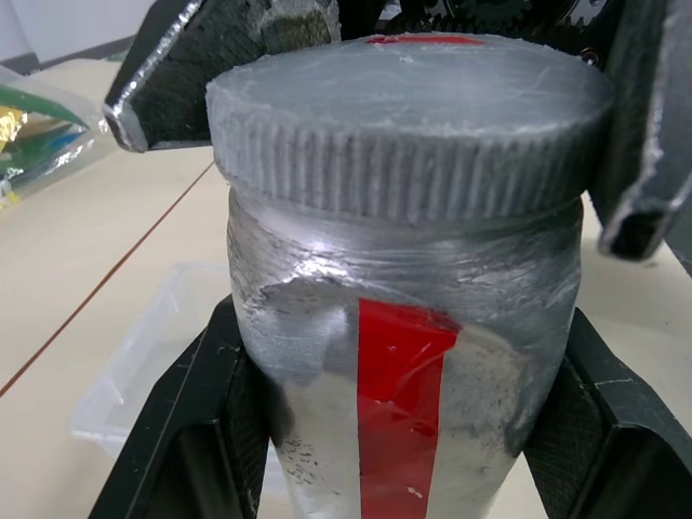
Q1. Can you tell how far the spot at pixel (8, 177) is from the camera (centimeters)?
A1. 33.7 cm.

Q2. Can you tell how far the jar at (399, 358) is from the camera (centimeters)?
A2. 5.4 cm.

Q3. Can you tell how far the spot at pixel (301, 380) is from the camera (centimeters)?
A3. 6.1 cm.

